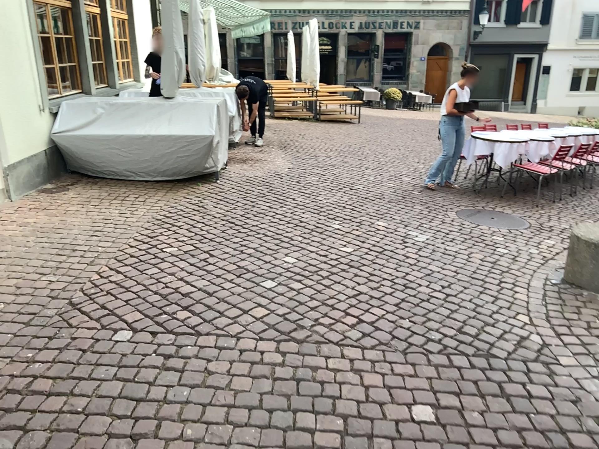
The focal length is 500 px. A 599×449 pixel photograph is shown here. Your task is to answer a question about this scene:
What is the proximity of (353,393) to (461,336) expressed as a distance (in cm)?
90

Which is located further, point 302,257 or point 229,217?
point 229,217

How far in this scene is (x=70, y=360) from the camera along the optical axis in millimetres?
2400

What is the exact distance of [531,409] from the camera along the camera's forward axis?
2217mm

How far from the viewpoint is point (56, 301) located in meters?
2.99

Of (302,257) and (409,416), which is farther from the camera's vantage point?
(302,257)

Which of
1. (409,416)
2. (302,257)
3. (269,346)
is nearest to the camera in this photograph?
(409,416)

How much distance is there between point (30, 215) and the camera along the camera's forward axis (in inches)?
181

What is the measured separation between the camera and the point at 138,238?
13.3ft

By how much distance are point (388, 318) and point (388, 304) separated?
0.20 m

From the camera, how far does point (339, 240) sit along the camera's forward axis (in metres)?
4.30

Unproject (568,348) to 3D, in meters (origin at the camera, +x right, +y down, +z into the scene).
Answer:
(1.54, 0.70, 2.81)

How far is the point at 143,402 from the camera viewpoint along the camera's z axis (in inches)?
83.0

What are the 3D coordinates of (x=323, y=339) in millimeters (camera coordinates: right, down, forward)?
(154, 621, 2709)

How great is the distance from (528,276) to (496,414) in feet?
6.51

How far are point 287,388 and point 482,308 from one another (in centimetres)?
159

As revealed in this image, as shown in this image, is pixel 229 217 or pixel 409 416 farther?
pixel 229 217

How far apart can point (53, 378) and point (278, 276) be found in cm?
161

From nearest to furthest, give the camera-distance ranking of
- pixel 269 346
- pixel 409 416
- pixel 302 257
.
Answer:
pixel 409 416
pixel 269 346
pixel 302 257

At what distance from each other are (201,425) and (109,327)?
1.00m

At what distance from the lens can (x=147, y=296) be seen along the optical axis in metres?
3.08

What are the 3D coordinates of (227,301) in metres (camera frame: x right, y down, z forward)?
(-0.42, 0.47, 3.08)

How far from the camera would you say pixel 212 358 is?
97.2 inches
